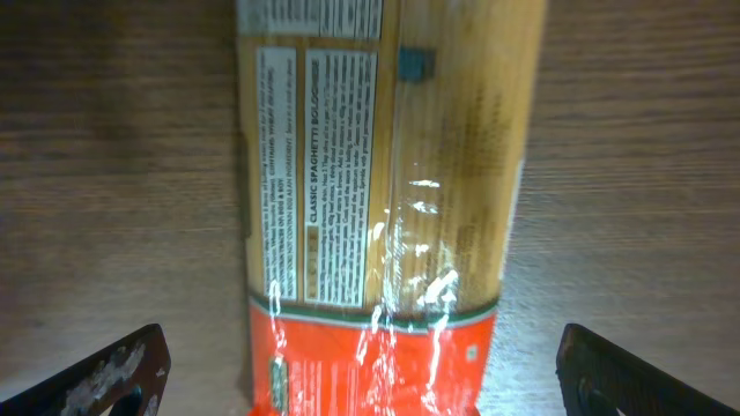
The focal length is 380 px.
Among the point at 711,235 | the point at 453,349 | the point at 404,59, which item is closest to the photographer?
the point at 404,59

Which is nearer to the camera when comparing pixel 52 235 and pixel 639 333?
pixel 52 235

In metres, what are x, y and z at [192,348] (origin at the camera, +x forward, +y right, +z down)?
(0.155, -0.073, 0.059)

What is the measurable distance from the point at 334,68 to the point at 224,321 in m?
0.111

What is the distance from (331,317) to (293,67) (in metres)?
0.076

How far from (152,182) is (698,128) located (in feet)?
0.652

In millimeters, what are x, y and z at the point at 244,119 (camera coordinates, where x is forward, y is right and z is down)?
(110, -36, -26)

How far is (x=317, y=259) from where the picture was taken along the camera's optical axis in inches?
4.49

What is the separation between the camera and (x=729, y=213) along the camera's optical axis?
14.5 cm

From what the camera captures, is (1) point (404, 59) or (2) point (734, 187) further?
(2) point (734, 187)

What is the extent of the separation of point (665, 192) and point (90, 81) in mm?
210

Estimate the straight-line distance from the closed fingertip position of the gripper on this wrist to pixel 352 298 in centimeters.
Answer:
2.4

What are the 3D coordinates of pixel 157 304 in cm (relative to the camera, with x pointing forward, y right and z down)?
(14.9, -8.4, 3.9)

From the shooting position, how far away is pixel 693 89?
13.0 cm

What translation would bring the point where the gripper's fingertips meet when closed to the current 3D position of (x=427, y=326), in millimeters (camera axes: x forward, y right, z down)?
(26, 20, 4)

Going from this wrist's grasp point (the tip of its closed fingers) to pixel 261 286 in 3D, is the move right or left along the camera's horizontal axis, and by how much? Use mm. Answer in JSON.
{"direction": "left", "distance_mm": 34}

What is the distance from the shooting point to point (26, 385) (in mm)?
158

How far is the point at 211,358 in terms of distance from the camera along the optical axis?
157 millimetres

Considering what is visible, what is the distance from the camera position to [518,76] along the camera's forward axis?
10.4 centimetres

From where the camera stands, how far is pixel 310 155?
0.105 metres

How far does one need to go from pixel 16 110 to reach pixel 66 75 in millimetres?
22

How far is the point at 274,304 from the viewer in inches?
4.78

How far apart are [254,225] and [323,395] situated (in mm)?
64

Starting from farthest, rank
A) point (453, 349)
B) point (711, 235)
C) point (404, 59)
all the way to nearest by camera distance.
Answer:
point (711, 235), point (453, 349), point (404, 59)

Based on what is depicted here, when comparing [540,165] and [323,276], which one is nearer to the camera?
[323,276]

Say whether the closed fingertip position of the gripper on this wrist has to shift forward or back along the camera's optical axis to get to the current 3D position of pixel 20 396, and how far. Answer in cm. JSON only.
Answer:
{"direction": "back", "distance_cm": 3.4}

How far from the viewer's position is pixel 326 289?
11.7 centimetres
